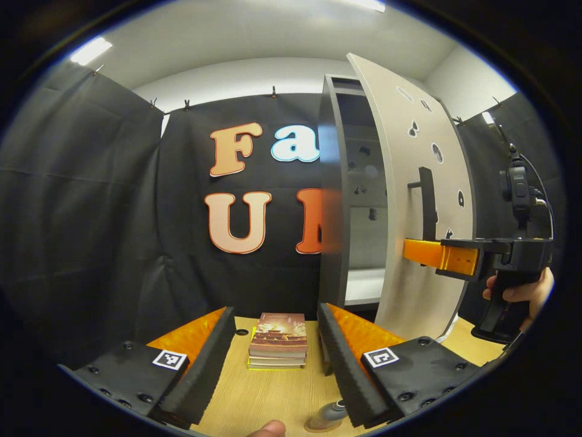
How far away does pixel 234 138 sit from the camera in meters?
0.92

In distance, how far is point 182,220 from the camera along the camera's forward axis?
34.30 inches

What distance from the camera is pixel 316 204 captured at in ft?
2.78

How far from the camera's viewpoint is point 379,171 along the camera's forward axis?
695mm

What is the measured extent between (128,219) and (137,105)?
0.74 meters

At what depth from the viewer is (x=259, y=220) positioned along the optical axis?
2.844 ft

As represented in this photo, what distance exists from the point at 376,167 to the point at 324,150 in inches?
9.85

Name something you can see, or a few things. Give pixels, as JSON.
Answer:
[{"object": "small grey bottle", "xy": [328, 415]}, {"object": "grey cabinet", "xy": [334, 199]}, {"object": "black handle", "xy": [426, 203]}, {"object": "table", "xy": [264, 400]}]

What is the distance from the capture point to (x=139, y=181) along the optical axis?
726mm

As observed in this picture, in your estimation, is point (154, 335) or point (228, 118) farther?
point (228, 118)

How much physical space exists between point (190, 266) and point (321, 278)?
0.67 metres

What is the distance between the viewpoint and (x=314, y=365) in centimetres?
46.7

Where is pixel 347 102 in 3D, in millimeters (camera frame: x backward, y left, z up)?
(-471, -180, 396)

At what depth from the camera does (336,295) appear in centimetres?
39.5

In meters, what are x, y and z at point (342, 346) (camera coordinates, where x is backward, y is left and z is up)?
(-0.083, -0.031, -0.079)

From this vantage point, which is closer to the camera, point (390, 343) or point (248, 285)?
point (390, 343)

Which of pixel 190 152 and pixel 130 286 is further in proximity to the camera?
pixel 190 152

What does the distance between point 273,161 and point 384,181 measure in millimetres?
527
